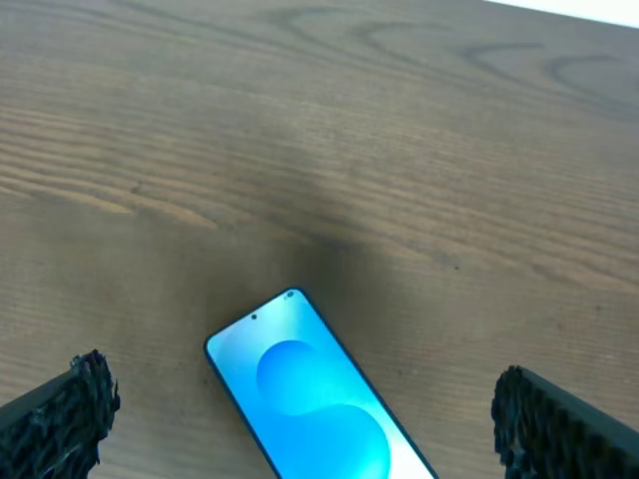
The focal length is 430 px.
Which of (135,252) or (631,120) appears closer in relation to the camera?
(135,252)

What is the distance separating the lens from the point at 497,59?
0.451 metres

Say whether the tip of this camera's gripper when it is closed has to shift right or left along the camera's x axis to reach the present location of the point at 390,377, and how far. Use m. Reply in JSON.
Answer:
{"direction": "right", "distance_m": 0.050}

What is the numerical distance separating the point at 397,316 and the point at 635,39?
1.518ft

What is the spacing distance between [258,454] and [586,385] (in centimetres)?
22.2

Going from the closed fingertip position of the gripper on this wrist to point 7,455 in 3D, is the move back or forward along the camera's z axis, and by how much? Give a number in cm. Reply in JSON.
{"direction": "back", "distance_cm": 2.9}

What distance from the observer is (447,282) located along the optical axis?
31.9 cm

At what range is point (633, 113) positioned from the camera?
43.8 centimetres

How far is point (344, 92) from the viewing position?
39.7 cm

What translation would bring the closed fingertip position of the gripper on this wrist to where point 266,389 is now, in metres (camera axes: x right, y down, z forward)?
(-0.027, 0.056, 0.163)

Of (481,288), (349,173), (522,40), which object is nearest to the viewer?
(481,288)

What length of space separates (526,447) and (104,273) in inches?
10.73

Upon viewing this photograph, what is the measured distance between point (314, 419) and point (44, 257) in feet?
0.684

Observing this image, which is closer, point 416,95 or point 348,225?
point 348,225

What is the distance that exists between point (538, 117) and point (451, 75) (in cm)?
9.1

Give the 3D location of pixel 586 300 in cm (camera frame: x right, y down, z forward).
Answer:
(19.9, 4.5, 32.7)

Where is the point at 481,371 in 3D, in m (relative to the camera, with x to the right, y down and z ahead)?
(0.107, 0.088, 0.290)

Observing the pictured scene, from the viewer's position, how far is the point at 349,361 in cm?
27.2

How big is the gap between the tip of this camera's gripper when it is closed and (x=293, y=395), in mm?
175

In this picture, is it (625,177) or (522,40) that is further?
(522,40)

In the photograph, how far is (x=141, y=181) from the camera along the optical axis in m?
0.324

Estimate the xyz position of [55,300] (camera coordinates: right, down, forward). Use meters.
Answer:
(-0.172, 0.039, 0.273)

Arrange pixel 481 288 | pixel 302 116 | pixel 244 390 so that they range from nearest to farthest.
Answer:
pixel 244 390 < pixel 481 288 < pixel 302 116

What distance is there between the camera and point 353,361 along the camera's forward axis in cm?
27.4

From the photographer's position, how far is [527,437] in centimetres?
8.8

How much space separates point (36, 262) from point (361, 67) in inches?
12.72

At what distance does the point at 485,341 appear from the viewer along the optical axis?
301mm
